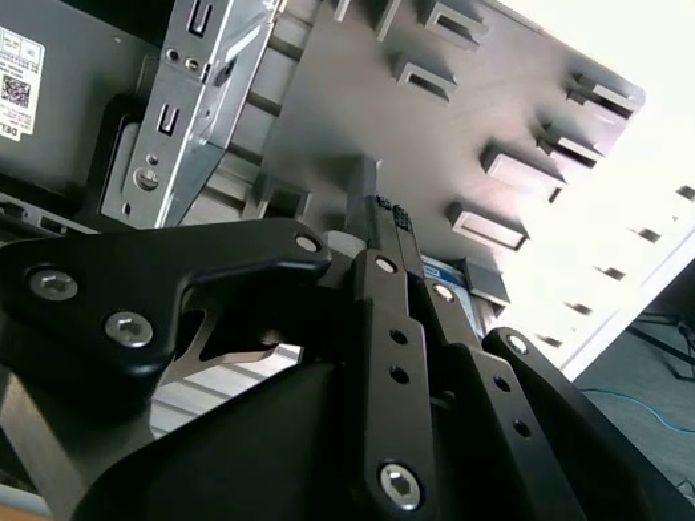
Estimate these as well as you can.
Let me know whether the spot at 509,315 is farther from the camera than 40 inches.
Nope.
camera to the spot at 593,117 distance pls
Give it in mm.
I'd estimate 351 millimetres.
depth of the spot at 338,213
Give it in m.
It's roughly 0.39 metres from the lens.
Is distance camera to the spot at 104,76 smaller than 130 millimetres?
Nope.
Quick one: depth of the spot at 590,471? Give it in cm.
9 centimetres from the camera.
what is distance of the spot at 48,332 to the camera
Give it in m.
0.07 metres, roughly.
